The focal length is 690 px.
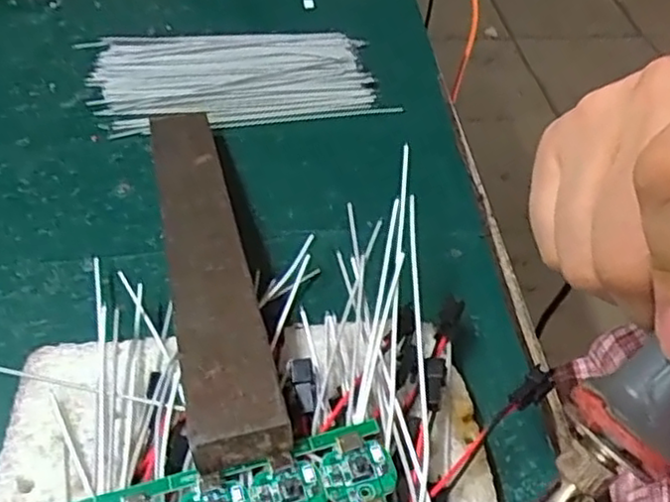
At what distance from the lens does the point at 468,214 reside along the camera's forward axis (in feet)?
1.137

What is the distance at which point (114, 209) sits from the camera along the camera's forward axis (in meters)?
0.330

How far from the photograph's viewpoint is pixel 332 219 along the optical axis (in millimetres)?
330

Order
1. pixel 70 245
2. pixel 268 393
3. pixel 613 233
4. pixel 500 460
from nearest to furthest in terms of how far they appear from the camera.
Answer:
1. pixel 613 233
2. pixel 268 393
3. pixel 500 460
4. pixel 70 245

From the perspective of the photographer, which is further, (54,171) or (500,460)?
(54,171)

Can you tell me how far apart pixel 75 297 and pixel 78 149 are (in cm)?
10.4

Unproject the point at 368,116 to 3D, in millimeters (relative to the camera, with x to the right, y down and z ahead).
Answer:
(19, -77, 393)

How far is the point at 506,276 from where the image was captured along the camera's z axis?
0.330 meters

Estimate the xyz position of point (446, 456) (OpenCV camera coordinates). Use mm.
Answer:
(37, 69, 232)

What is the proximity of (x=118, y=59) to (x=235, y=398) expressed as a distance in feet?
0.893

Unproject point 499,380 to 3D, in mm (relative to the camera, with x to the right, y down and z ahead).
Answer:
(64, 51, 268)

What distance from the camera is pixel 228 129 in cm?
37.7

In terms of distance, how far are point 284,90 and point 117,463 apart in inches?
9.36

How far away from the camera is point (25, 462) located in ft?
0.754

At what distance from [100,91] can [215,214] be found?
0.153m

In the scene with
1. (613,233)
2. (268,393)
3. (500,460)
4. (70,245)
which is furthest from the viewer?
(70,245)

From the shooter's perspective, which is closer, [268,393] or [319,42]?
[268,393]

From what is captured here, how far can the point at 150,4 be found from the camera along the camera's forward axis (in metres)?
0.477

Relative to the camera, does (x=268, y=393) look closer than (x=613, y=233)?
No

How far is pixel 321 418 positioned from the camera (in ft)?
0.741

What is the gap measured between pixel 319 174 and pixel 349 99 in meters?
0.066

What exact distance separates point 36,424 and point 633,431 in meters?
0.190

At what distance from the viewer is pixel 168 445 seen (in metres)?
0.229
